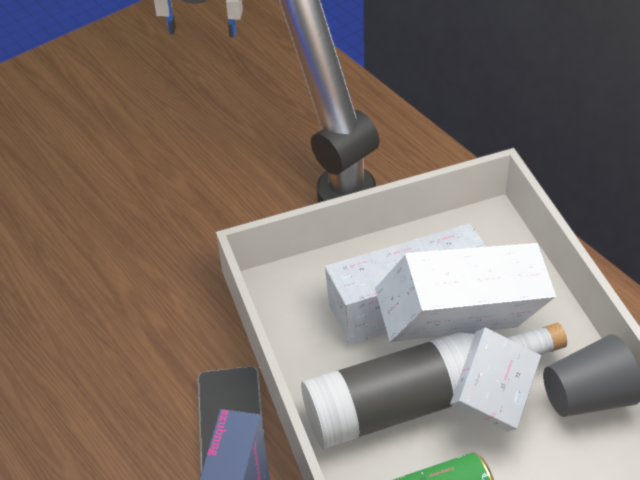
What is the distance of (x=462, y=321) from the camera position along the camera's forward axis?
119.9 centimetres

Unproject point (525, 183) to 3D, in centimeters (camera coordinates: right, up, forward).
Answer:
(26.0, 7.1, 138.0)

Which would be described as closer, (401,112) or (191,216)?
(191,216)

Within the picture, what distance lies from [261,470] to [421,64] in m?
1.172

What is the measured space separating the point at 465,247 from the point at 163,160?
0.469 metres

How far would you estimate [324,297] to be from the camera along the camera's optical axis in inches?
53.08

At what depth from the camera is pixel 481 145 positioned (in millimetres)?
2039

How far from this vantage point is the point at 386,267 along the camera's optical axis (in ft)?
4.224

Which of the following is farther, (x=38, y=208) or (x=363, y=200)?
(x=38, y=208)

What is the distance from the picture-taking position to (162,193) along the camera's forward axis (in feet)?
4.873

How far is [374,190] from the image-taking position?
136.8cm

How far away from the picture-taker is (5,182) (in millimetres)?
1511

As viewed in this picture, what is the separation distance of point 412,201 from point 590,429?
37.0 cm

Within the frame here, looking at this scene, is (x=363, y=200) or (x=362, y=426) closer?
(x=362, y=426)

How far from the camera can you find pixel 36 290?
137.8 cm

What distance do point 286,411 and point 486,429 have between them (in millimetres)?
228

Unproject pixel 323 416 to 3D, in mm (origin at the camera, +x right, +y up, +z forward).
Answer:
(4, -186, 1153)
